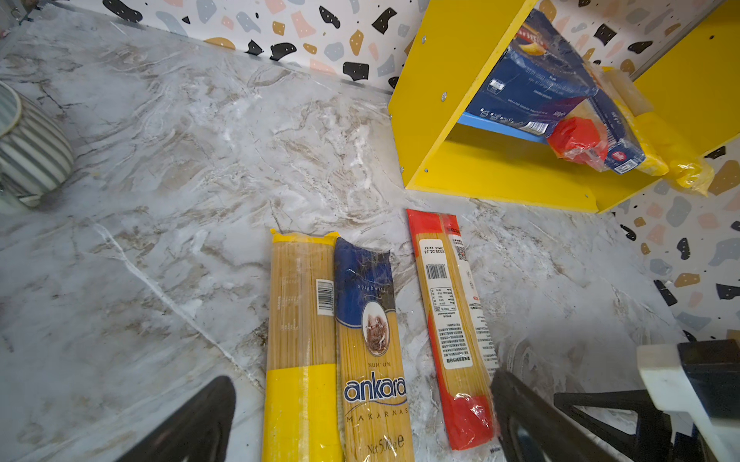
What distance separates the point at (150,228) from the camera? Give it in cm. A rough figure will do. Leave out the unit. 29
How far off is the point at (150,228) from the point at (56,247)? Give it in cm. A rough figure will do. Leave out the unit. 8
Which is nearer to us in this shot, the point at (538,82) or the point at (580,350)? point at (538,82)
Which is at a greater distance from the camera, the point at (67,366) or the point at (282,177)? point at (282,177)
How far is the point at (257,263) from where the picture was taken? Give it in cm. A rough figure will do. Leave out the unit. 31
